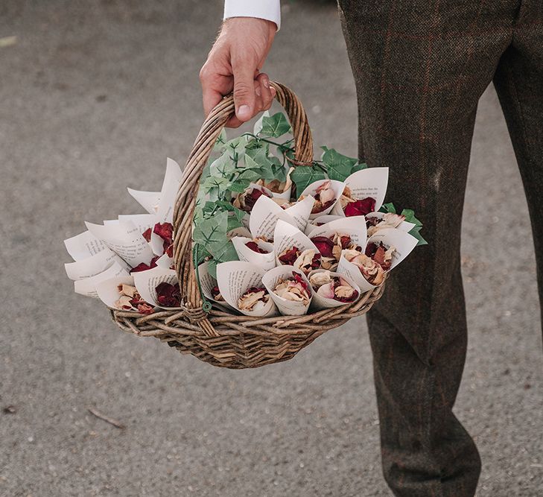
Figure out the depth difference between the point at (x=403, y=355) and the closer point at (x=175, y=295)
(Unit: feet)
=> Approximately 0.9 feet.
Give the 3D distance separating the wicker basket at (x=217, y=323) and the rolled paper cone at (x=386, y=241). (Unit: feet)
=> Approximately 0.8 feet.
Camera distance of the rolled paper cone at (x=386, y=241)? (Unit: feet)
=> Approximately 4.8 feet.
